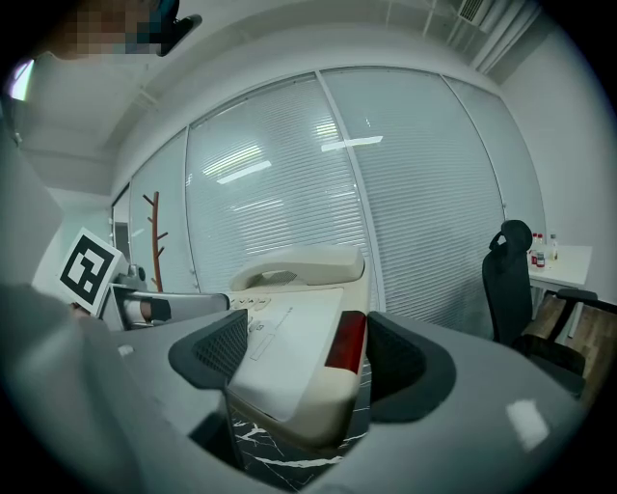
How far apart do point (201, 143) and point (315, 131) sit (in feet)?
2.654

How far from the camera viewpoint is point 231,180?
0.746 metres

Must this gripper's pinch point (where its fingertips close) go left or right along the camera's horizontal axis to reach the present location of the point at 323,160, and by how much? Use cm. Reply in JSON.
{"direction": "right", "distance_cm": 8.3}

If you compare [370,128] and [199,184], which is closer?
[370,128]

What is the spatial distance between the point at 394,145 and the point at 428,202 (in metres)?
0.342

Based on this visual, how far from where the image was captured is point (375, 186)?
639 millimetres

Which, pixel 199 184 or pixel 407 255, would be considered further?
pixel 199 184

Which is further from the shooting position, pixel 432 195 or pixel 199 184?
pixel 199 184

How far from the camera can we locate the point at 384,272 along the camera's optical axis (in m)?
0.644

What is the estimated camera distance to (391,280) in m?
0.640

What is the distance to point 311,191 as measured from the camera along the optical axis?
2.261ft

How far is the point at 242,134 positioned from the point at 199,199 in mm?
489

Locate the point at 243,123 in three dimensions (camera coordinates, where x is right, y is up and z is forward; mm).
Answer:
(-415, 765, 731)

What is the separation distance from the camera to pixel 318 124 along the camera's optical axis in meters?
0.668

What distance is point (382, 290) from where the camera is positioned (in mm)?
620

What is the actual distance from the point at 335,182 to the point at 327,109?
47.2 centimetres

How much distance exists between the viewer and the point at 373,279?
0.643 meters

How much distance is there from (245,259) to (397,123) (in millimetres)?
1142

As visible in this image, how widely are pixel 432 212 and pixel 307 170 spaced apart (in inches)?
26.48

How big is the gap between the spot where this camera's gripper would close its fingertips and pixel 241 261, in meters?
0.740

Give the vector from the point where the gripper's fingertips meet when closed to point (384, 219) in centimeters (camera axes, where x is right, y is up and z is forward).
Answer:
(36.6, 16.6, 53.1)

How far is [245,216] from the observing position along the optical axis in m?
0.741

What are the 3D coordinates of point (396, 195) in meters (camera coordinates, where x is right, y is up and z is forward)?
(0.428, 0.232, 0.623)

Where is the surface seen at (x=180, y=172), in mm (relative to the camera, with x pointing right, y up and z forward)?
(-931, 520, 796)

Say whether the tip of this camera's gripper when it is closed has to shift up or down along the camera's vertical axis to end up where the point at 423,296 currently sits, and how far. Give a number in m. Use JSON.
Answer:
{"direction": "down", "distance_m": 0.224}
